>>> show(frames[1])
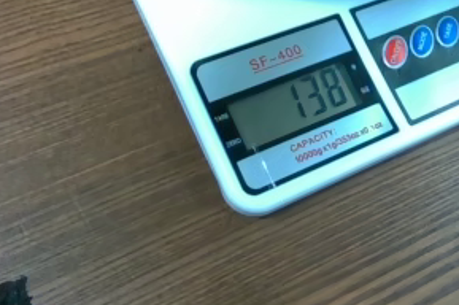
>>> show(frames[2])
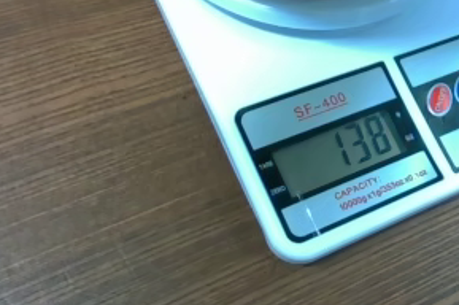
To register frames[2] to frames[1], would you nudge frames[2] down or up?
Up
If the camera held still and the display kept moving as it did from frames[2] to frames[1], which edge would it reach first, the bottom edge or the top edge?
The top edge
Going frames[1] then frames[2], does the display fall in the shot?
Yes
